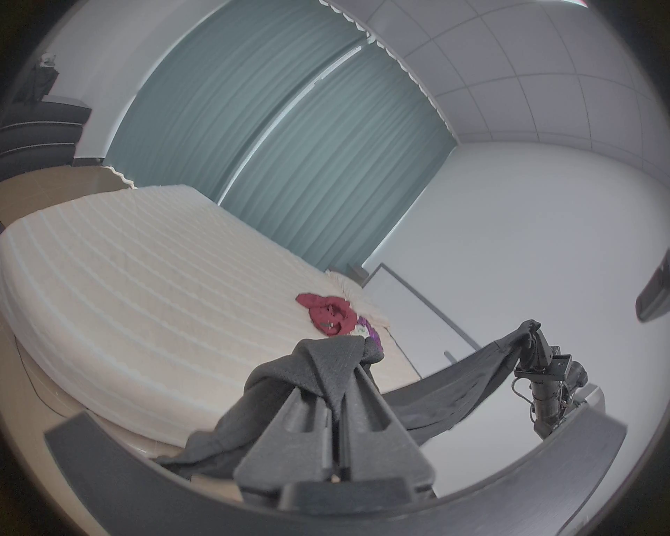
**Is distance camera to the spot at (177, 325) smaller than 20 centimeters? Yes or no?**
No.

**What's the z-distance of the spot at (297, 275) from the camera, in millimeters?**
1265

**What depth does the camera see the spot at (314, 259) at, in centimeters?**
211.6

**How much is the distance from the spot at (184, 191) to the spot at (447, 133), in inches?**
120.3

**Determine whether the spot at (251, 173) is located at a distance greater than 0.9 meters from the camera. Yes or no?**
Yes.

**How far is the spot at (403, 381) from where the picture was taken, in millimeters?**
903

